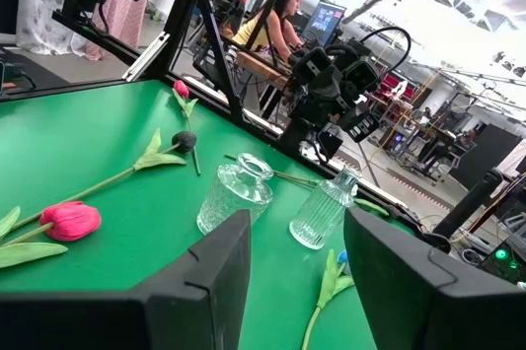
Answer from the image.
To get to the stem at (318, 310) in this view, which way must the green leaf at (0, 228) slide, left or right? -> right
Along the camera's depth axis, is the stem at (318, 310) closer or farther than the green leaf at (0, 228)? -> farther
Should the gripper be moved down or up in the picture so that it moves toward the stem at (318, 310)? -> down
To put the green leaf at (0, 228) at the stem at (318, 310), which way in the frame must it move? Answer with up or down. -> down
